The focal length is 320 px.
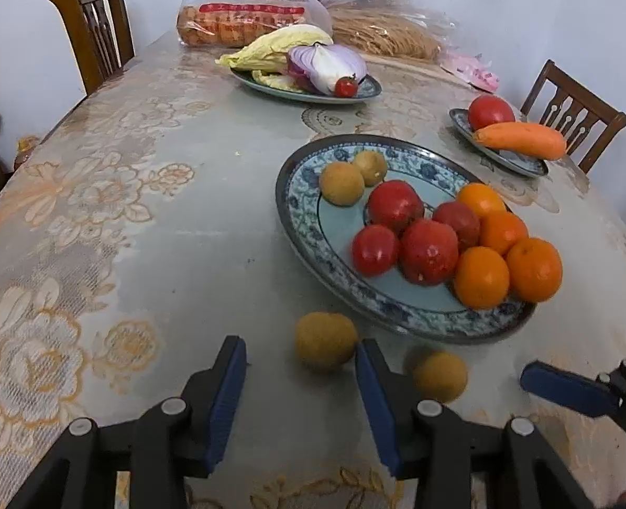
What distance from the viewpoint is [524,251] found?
142 mm

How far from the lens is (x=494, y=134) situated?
276 mm

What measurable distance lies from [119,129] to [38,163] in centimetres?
8.0

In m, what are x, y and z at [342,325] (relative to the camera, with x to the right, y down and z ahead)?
(0.011, 0.027, 0.121)

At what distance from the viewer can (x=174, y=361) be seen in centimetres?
11.8

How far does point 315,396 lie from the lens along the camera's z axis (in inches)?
4.76

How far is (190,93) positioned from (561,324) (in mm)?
394

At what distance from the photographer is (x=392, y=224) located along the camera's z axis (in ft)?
0.53

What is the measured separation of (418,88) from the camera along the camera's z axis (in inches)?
17.69

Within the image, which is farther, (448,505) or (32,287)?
(32,287)

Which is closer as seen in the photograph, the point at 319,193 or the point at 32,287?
the point at 32,287

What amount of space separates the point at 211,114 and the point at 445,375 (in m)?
0.27

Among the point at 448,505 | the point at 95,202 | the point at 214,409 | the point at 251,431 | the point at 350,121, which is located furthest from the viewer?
the point at 350,121

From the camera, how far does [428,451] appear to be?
0.06 metres

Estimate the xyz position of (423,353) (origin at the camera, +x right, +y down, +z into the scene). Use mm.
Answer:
(53, 47, 142)

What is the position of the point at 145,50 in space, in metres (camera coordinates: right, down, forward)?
(-0.286, -0.360, 0.421)

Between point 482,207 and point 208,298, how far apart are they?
0.552 ft

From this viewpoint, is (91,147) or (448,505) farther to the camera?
(91,147)

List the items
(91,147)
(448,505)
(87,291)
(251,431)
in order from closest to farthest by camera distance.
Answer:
(448,505) → (251,431) → (87,291) → (91,147)

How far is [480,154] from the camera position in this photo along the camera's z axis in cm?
31.9

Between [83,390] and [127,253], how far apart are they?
0.07 m

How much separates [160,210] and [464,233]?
6.90 inches

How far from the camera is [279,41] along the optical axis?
0.29m
